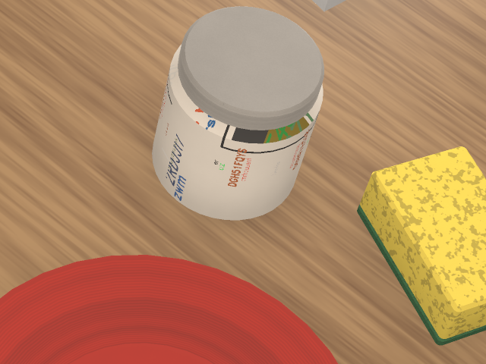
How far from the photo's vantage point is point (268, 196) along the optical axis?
872mm

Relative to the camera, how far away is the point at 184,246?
2.857 ft

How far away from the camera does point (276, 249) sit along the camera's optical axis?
88.1 centimetres

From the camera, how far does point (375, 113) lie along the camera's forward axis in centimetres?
95.6

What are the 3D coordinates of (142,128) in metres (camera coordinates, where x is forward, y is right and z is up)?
(0.916, -0.059, 0.031)

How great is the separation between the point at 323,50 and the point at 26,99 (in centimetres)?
19.2

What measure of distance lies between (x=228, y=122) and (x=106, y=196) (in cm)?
10.2

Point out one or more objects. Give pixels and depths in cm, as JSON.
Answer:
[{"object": "jar", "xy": [238, 112], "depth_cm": 81.1}]

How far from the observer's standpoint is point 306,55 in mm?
842

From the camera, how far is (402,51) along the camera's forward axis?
991 mm

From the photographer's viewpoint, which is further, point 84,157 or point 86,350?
point 84,157

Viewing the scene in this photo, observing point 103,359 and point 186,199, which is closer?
point 103,359

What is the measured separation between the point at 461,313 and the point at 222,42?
0.635ft

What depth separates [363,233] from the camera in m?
0.899

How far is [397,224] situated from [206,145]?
0.388 feet

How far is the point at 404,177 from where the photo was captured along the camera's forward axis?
0.879m

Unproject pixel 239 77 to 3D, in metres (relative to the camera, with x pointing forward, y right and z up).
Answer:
(0.824, -0.002, 0.055)

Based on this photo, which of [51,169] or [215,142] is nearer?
[215,142]
